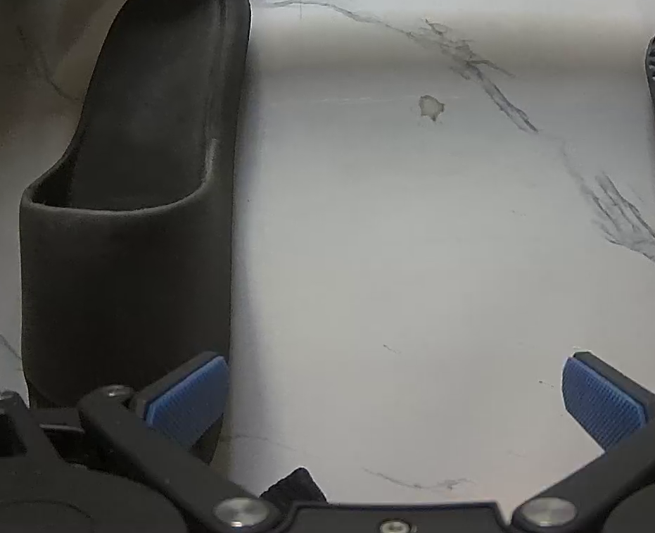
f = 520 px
* **the point at 299,70 range from camera:** 9.6 inches
* **direct distance the point at 558,133–the point at 299,70:** 5.0 inches
* **camera range to the point at 468,279:** 8.4 inches
* **sensor-to-point at 568,82 distance:** 8.5 inches
* **depth reading for the point at 320,430:** 8.5 inches
* **closer to camera (the point at 558,133 vs the point at 73,32):** The point at 558,133
